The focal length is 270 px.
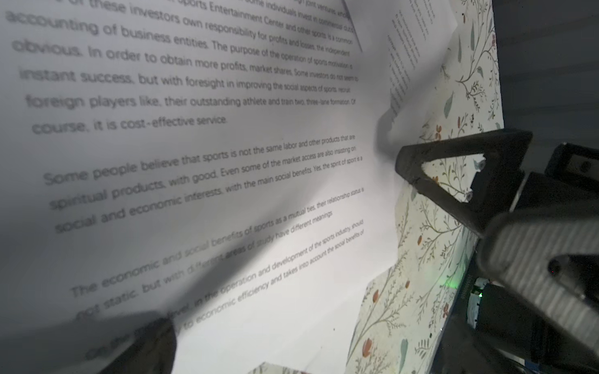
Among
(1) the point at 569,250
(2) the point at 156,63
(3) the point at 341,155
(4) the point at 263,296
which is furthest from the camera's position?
(3) the point at 341,155

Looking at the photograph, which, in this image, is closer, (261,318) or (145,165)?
(145,165)

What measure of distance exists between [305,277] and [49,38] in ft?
0.420

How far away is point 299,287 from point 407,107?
14.8cm

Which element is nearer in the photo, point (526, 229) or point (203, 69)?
point (526, 229)

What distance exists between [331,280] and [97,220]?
116 mm

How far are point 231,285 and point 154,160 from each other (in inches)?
2.20

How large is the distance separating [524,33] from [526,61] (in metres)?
0.040

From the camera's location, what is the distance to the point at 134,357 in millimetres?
77

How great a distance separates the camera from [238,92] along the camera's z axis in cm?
11.2

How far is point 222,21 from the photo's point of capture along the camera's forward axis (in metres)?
0.105

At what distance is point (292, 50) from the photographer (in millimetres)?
128

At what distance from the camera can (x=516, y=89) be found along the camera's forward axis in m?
0.435

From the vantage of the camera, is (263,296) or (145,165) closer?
(145,165)

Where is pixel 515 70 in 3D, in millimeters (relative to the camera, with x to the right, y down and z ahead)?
(348, -176, 423)

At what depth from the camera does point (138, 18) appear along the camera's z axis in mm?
87

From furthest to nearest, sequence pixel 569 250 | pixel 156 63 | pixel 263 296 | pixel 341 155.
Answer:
pixel 341 155 → pixel 263 296 → pixel 156 63 → pixel 569 250

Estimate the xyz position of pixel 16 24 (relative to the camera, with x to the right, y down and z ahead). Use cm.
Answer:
(-7.1, -3.8, 7.0)

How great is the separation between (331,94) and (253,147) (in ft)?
0.190

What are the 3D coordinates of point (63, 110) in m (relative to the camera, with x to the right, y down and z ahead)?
(-0.065, -0.020, 0.078)

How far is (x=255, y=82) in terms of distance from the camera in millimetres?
117

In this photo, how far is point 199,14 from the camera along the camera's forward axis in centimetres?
9.9

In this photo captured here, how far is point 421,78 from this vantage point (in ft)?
0.721
